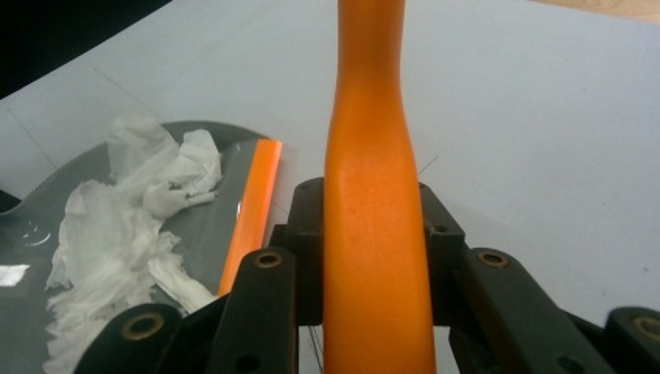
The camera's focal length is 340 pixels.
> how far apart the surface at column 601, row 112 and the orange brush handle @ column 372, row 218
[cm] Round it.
around 24 centimetres
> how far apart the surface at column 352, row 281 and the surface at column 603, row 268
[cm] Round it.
around 17 centimetres
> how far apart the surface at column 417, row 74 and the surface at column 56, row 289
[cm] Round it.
around 31 centimetres
